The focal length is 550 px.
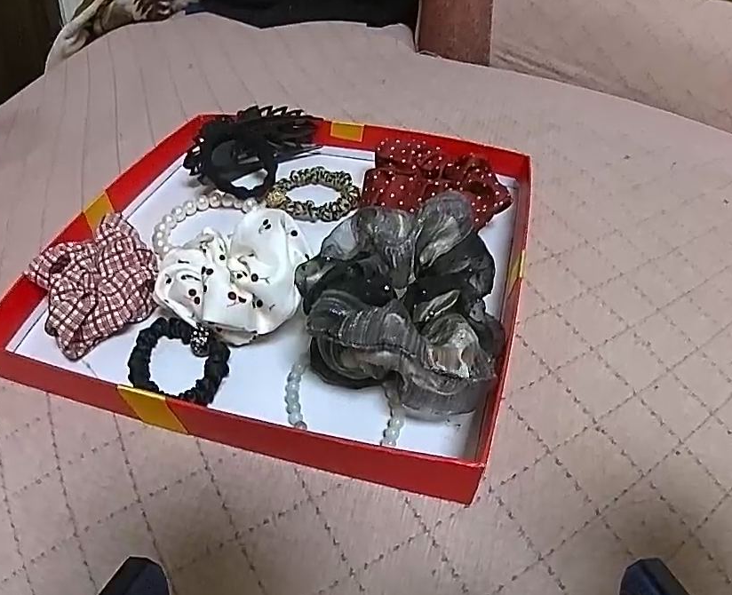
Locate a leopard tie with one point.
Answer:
(312, 192)

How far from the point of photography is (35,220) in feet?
1.231

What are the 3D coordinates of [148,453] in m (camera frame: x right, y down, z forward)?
(-0.097, 0.065, 0.220)

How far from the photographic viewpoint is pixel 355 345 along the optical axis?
0.679 ft

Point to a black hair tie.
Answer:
(179,363)

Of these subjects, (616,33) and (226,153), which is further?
(616,33)

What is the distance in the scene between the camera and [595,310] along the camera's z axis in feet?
0.972

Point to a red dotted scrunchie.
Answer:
(436,181)

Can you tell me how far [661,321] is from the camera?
0.292 meters

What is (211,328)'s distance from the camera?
0.249 m

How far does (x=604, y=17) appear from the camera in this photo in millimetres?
565

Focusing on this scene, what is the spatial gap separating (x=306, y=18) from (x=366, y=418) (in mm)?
639

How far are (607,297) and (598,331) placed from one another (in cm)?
3.3

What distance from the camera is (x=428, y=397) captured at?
213 mm

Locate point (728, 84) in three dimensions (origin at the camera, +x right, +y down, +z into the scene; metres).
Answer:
(0.441, -0.295, 0.543)

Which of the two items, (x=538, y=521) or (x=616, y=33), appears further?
(x=616, y=33)

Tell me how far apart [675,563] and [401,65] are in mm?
575

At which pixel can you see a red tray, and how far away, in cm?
(312, 448), 20.4 cm

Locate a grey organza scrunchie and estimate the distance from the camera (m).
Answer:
(409, 310), 0.230 m

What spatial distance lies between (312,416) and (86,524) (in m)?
0.111

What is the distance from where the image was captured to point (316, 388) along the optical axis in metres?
0.242

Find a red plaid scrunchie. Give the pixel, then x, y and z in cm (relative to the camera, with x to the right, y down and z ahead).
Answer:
[94, 292], at (-13.8, -0.8, 25.6)

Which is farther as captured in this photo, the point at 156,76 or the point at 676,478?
the point at 156,76
